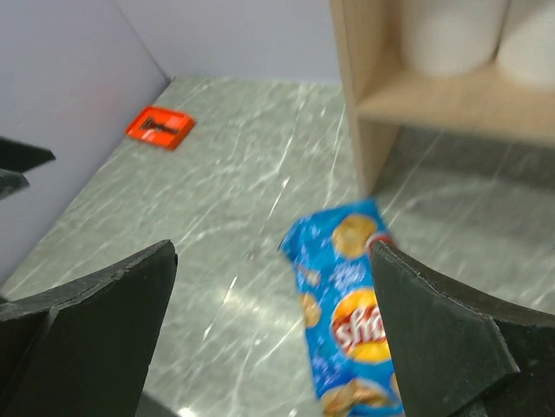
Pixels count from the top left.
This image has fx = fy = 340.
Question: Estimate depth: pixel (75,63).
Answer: 78.2 cm.

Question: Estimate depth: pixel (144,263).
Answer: 11.8 cm.

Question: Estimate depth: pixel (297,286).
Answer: 51.6 cm.

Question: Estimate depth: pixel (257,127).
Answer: 77.1 cm.

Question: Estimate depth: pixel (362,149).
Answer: 48.0 cm.

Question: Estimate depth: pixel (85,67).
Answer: 80.5 cm.

